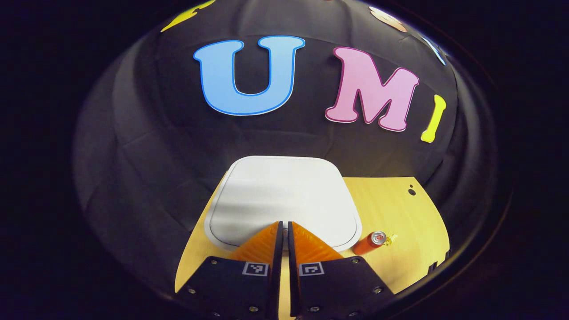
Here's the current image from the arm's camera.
How much distance separates the camera from the spot at pixel column 205, row 143?
A) 19.6 inches B) 11.7 inches
A) 19.6 inches
Next, the distance between the spot at pixel column 348, row 107 and the spot at pixel column 323, row 210.
A) 7.6 inches B) 1.8 inches C) 15.6 inches D) 3.7 inches
C) 15.6 inches
How far away from the viewer does the spot at pixel column 328, row 171 sit?
A) 20.3 inches B) 9.4 inches C) 4.3 inches D) 44.0 inches
B) 9.4 inches
What's the camera's distance to the spot at pixel column 250, row 102?
A) 3.7 inches B) 9.6 inches C) 15.4 inches D) 5.9 inches
C) 15.4 inches
